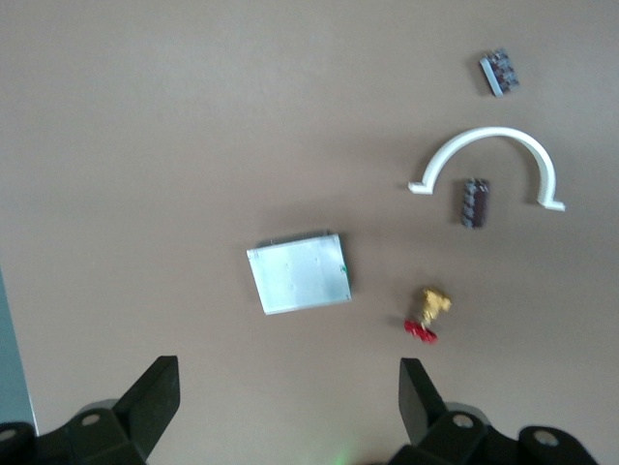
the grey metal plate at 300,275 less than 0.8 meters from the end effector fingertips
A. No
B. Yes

B.

